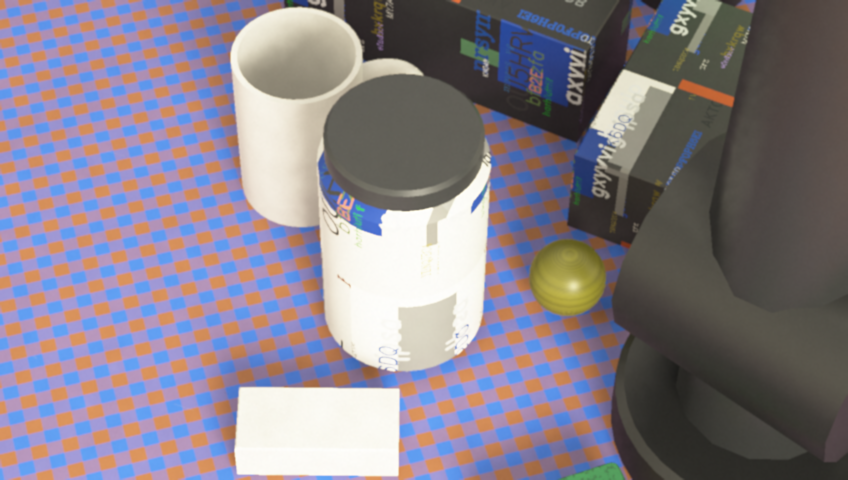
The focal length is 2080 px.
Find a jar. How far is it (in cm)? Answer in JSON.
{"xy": [403, 221], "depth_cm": 95.8}
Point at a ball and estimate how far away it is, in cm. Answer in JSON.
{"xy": [567, 277], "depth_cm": 105.2}
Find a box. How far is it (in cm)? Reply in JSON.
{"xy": [317, 431], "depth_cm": 100.8}
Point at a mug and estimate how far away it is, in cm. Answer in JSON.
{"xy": [287, 127], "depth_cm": 105.1}
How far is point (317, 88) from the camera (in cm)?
112.1
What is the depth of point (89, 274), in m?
1.095
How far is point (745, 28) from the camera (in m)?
1.125
